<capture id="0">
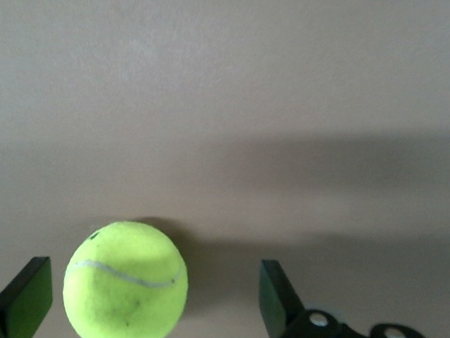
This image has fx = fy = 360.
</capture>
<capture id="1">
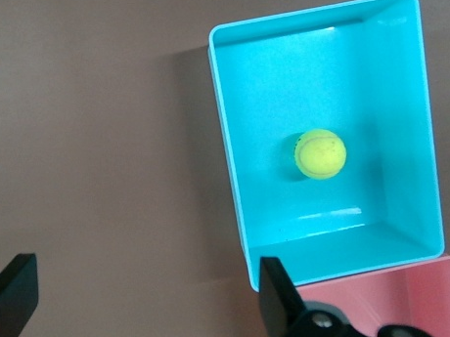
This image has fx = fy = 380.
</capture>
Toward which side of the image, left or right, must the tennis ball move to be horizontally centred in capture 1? left
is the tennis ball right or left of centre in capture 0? left
